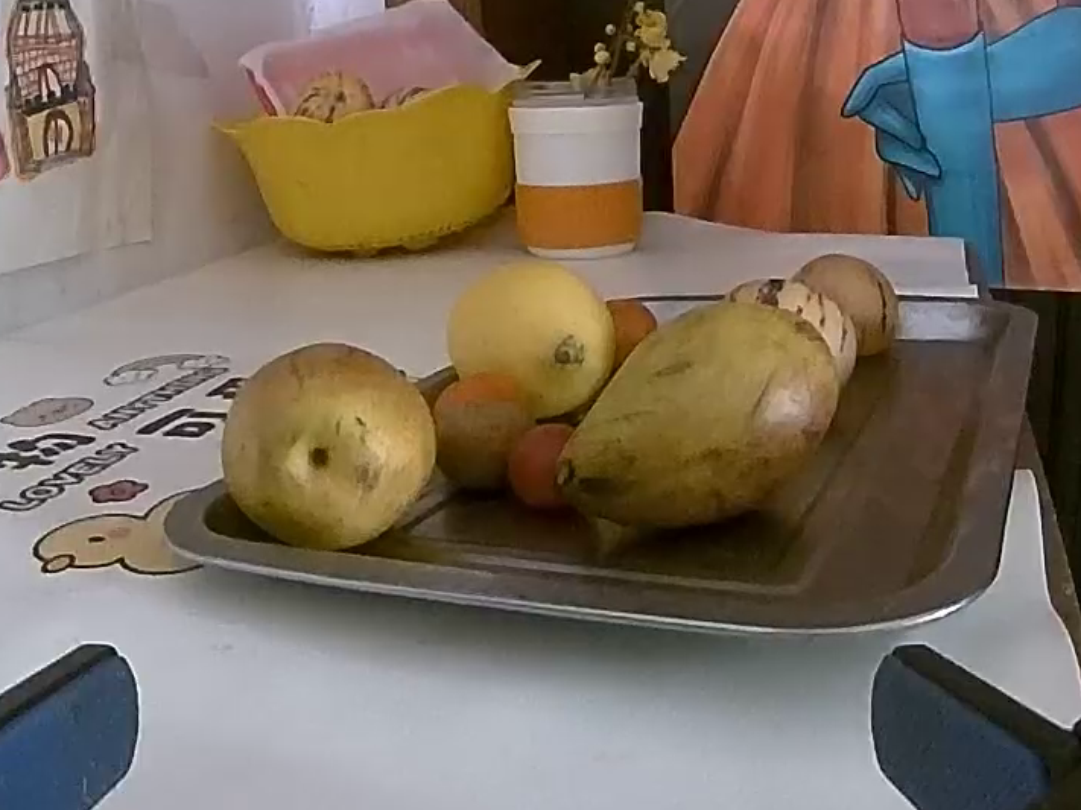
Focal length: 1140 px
**Question:** To stack the pear on top of the long mango, which way across the picture must the pear be moved, left or right?
**Answer:** right

**Question:** Horizontally speaking, is the long mango between the pear and the right edge of the image?
**Answer:** yes

